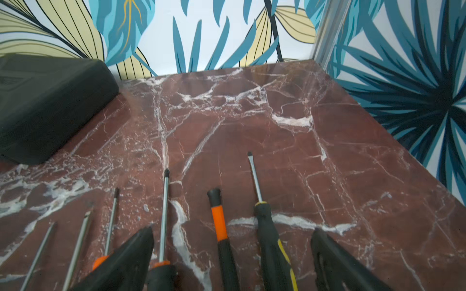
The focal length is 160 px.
The black case near (48, 108) — how far ahead of the fingertips along the approach axis? (Unit: inches)
Answer: 6.2 inches
What planar nudge makes the fingers point straight at the black case near (48, 108)? (Unit: inches)
Answer: 10.0 inches to the left / 1.1 inches up
What distance lies between the screwdrivers near (262, 221) and the tips of the gripper? (Unit: inches)
Answer: 2.8 inches
